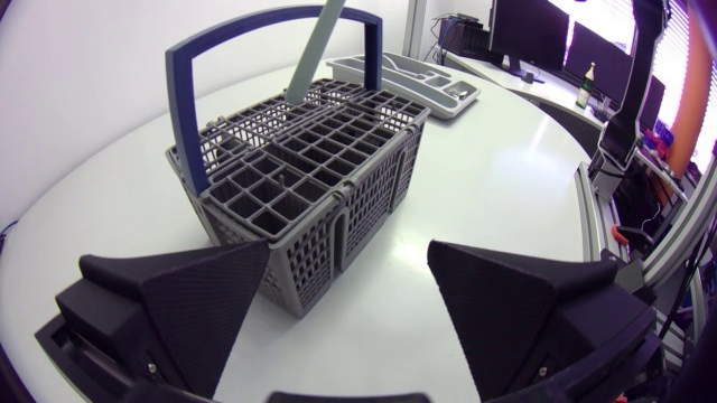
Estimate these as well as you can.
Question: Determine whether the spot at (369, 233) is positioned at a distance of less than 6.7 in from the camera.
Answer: Nope.

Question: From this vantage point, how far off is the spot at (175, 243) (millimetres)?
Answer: 241 mm, roughly.

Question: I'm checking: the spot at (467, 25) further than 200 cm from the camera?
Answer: Nope.

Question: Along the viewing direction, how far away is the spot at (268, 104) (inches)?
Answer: Somewhere near 9.8 in.

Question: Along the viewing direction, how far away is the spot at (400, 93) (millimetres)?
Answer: It's about 527 mm away.

